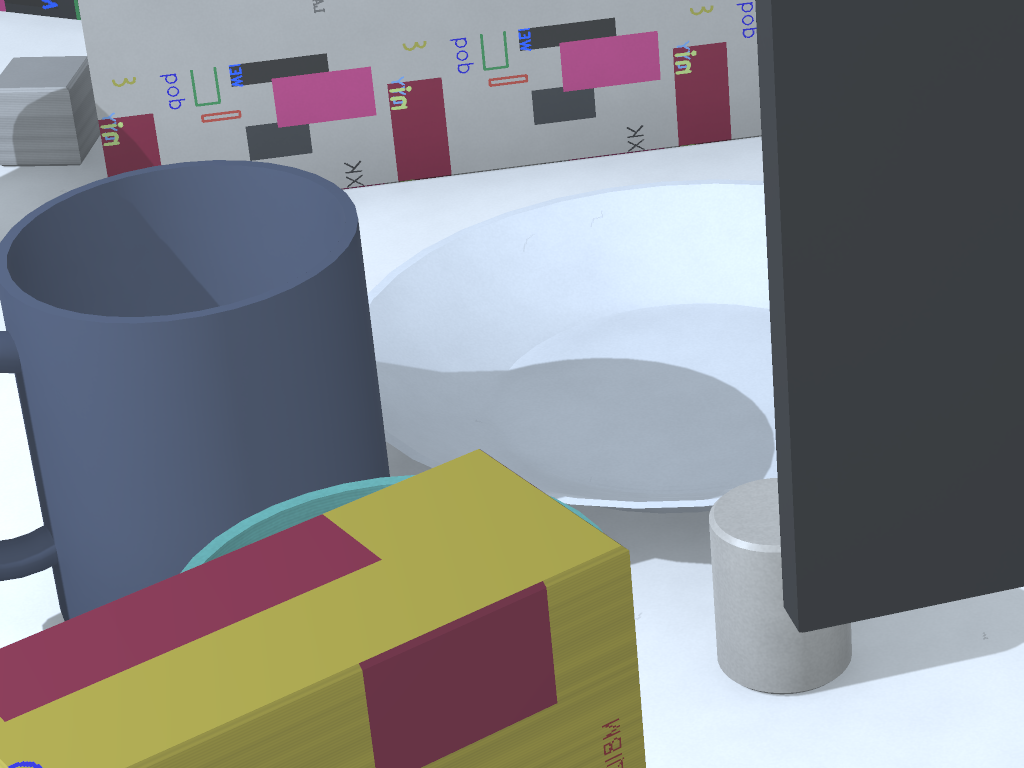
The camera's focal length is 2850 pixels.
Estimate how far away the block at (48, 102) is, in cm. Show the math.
True size ≈ 3.8 cm
Endpoints: (48, 57), (50, 165)
Apparent size = √((50 - 48)² + (165 - 57)²) = 108 px
Distance = focal length · true size / apparent size = 2850 · 3.8 / 108 = 100.3 cm
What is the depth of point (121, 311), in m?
0.731
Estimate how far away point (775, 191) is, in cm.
43.3
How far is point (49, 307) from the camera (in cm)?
65.6
